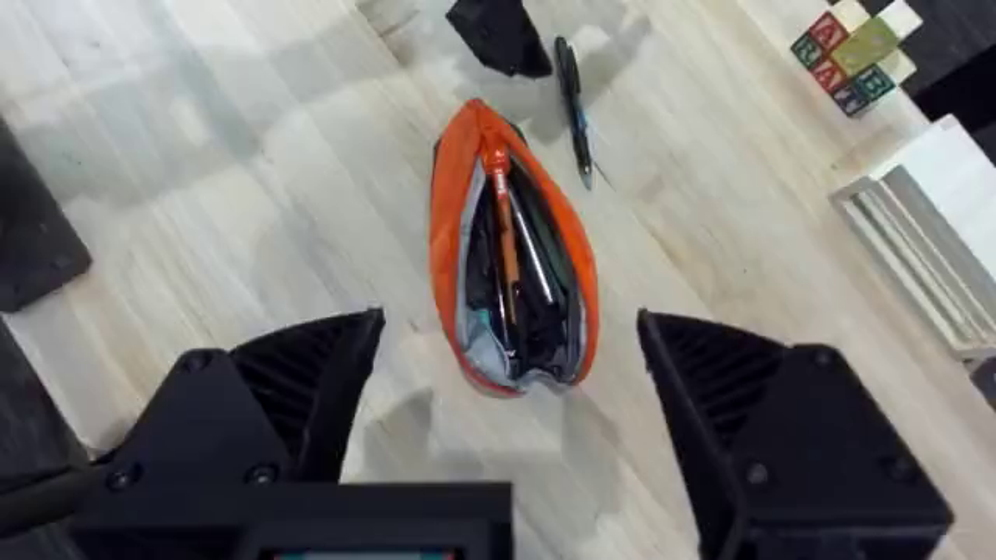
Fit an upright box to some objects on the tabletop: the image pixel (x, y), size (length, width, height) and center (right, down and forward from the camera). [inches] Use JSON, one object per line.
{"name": "orange pencil case", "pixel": [557, 330], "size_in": [8.0, 4.1, 3.9], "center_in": [0.1, -0.8, 16.8]}

